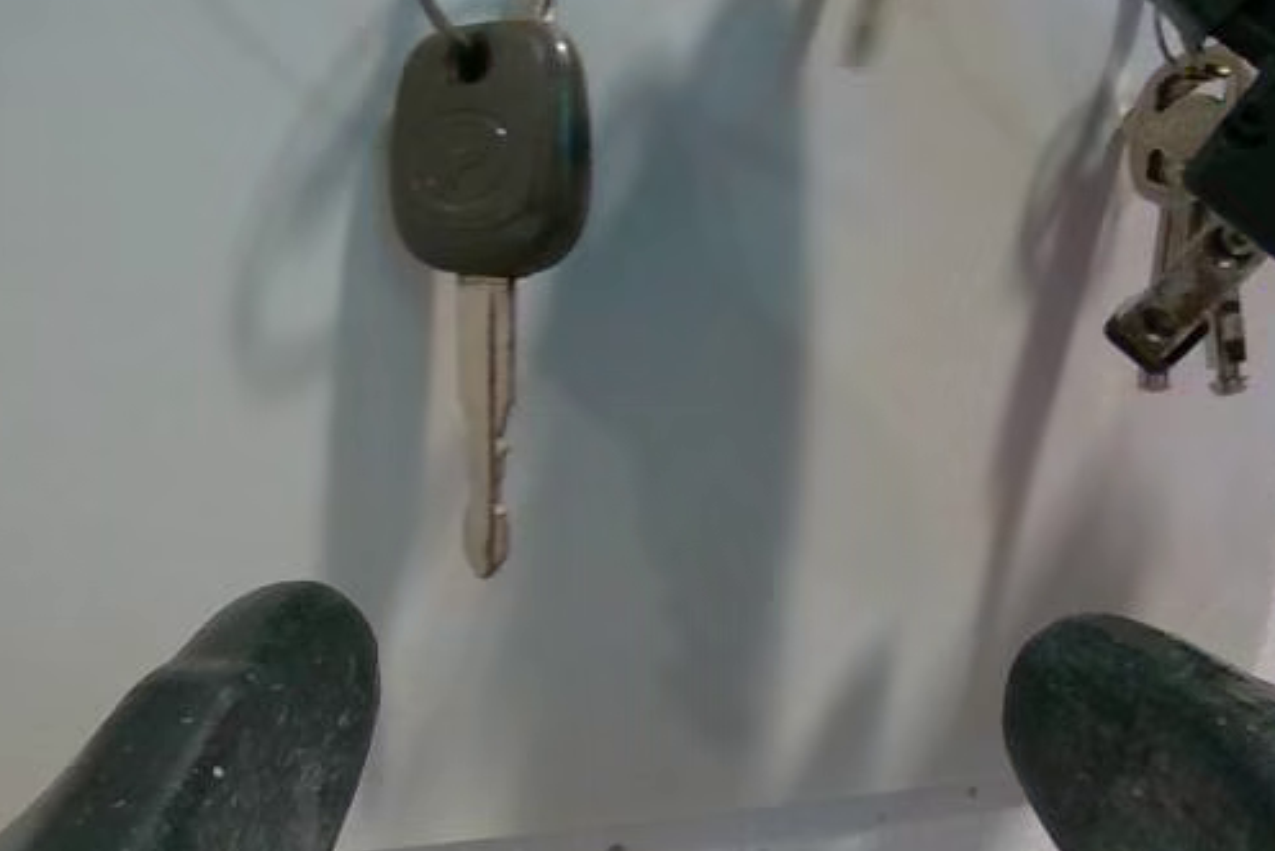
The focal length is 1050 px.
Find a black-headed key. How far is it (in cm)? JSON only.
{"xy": [489, 176], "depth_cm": 14.4}
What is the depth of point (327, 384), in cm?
15.7
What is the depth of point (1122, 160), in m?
0.18
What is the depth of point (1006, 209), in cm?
17.9
